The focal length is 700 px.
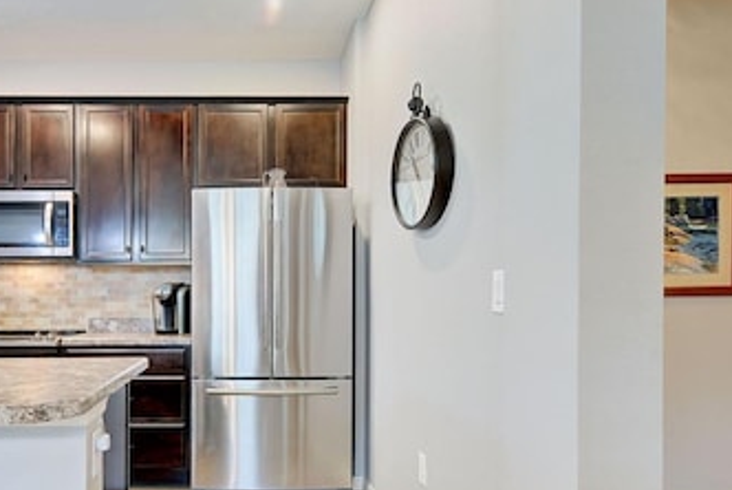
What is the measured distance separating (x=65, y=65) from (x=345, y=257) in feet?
7.95

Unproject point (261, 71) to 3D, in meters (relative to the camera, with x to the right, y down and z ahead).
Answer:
(-0.71, -1.15, 4.78)

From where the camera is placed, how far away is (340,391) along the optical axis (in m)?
3.89

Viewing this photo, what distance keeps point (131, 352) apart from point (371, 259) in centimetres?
155

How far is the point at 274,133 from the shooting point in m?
4.60

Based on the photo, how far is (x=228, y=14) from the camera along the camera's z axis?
3.98 metres

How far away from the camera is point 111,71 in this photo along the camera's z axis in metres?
4.71

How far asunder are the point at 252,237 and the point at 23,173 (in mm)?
1722

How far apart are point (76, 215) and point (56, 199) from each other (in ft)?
0.50

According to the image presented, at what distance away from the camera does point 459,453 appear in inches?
89.2

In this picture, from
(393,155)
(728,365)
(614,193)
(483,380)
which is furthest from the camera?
(728,365)

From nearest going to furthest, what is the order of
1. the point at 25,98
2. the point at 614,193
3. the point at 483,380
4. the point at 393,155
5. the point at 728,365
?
the point at 614,193, the point at 483,380, the point at 393,155, the point at 728,365, the point at 25,98

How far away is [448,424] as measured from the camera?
2.40 meters

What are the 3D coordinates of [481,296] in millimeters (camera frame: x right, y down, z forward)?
(341, 160, 2093)

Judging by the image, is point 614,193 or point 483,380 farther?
point 483,380

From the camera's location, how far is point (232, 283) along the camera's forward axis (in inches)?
152

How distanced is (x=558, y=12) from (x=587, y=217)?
1.47 feet

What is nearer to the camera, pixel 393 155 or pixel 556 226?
pixel 556 226

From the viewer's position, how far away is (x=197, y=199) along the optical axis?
394 cm

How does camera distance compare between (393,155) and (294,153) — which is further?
(294,153)

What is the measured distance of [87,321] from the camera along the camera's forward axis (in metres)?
4.68

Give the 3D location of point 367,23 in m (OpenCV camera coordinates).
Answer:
(0.00, -1.22, 4.04)

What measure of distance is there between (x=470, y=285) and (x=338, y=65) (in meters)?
2.98
